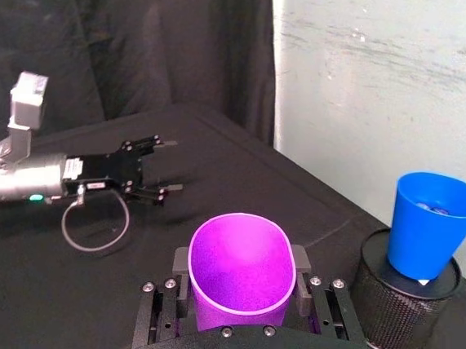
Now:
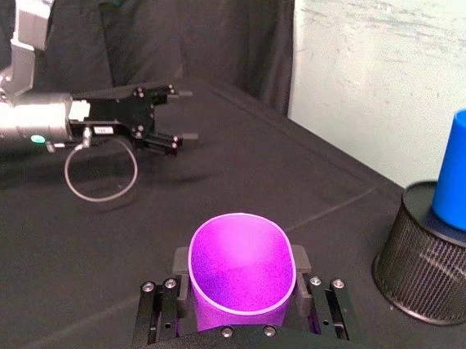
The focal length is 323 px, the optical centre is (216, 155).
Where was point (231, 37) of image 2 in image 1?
[216, 64]
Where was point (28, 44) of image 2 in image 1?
[24, 125]
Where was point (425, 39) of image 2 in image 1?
[397, 68]
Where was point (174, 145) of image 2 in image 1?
[160, 197]
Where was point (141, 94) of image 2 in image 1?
[129, 148]
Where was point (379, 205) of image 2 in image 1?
[353, 238]
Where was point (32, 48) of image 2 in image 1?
[28, 128]
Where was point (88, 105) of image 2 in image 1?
[81, 162]
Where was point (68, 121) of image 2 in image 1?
[62, 180]
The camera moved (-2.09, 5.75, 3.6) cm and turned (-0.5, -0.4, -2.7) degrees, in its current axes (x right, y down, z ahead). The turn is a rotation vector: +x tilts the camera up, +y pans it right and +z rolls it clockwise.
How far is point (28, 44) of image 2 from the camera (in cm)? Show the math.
In image 1: (24, 125)
Lens distortion: small
With the camera's turn undone = (24, 125) rotated by (0.5, 0.4, 2.7) degrees = (29, 113)
Shift in y = 113 - 44 = 69 px
Pixels from centre = 113 - 155 = -42 px
Depth = (focal length · move down - pixels from centre · move ahead) / shift = (323 · 5.75 - (-42) · 3.6) / 69 = (1857.25 - (-151.2)) / 69 = 2008.45 / 69 = 29.1 cm
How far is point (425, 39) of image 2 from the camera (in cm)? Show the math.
In image 1: (397, 68)
Lens distortion: small
With the camera's turn undone = (397, 68) rotated by (0.5, 0.4, 2.7) degrees = (404, 73)
Shift in y = 73 - 39 = 34 px
Pixels from centre = 73 - 155 = -82 px
Depth = (focal length · move down - pixels from centre · move ahead) / shift = (323 · 5.75 - (-82) · 3.6) / 34 = (1857.25 - (-295.2)) / 34 = 2152.45 / 34 = 63.3 cm
